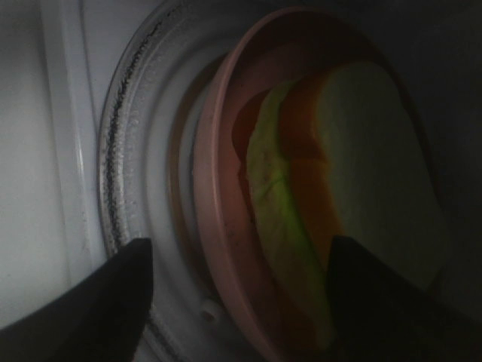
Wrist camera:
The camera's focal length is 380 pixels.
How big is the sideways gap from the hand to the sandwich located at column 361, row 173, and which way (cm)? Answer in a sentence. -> Measured left/right from the fingertips, the sandwich located at column 361, row 173 sits 6.3 centimeters to the right.
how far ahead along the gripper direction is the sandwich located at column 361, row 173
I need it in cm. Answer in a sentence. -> Ignoring sideways offset, the sandwich located at column 361, row 173 is ahead of the fingertips along the tool axis by 7.7 centimeters.
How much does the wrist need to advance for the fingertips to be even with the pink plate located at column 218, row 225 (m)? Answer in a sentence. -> Counting only the direction the gripper points, the pink plate located at column 218, row 225 is ahead of the jaw tips by 0.032 meters.
